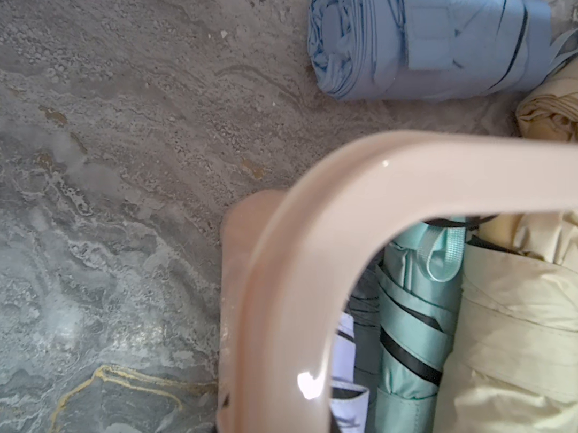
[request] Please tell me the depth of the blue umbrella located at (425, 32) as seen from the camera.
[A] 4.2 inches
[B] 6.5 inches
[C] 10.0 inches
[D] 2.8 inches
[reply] B
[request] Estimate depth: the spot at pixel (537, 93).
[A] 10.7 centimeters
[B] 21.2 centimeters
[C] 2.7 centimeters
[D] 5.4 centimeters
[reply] B
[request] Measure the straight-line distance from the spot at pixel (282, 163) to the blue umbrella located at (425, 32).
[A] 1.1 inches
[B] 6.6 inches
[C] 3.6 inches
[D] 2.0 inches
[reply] C
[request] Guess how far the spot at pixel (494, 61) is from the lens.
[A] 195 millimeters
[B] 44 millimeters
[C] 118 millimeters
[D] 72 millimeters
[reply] A
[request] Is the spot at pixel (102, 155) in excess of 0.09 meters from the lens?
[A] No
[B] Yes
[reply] B
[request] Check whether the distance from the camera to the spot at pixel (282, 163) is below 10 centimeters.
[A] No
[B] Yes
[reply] A
